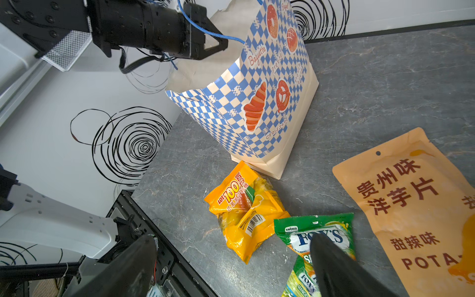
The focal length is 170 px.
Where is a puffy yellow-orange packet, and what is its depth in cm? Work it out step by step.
Pixel: (245, 203)
Edge pixels: (218, 186), (271, 235)
Apparent size = √((271 - 218)² + (235 - 186)²) = 72 px
Actual size ≈ 14.7 cm
Distance from the camera = focal length × actual size / apparent size = 170 × 14.7 / 72 = 34.7 cm
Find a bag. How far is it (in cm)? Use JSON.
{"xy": [249, 106], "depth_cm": 25.2}
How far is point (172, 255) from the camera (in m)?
0.438
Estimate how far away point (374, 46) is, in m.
0.426
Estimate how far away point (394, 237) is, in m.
0.254
